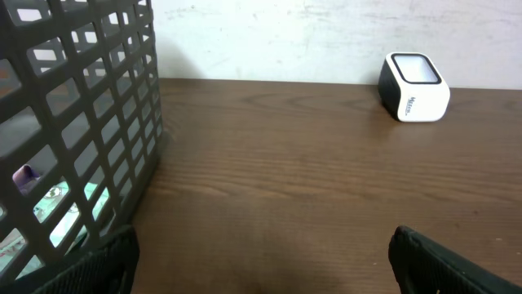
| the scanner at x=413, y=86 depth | 43.6cm |
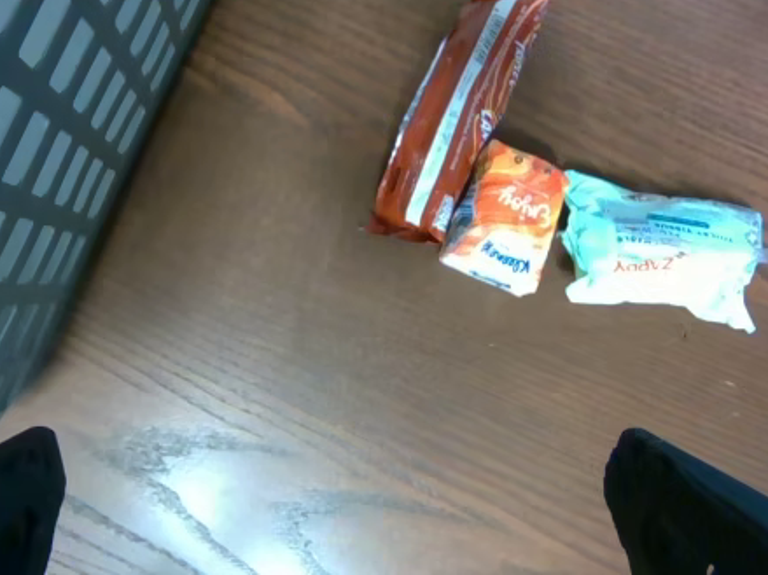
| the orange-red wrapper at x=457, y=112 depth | 31.1cm |
